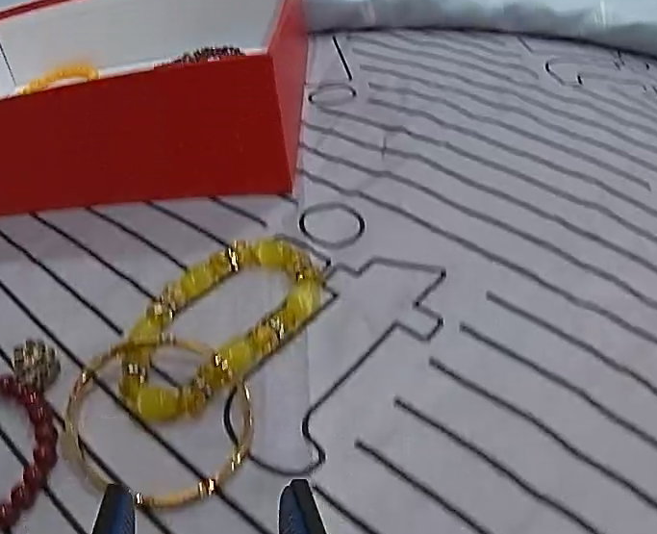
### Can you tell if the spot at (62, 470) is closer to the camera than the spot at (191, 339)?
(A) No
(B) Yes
(B)

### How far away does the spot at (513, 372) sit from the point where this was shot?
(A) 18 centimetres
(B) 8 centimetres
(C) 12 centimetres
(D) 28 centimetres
(A)

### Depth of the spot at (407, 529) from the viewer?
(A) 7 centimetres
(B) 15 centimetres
(B)

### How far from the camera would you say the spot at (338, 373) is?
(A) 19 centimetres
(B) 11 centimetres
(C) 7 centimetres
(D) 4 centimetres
(A)

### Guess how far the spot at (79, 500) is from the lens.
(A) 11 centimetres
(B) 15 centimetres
(B)

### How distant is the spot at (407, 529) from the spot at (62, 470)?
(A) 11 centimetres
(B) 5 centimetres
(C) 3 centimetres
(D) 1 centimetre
(A)

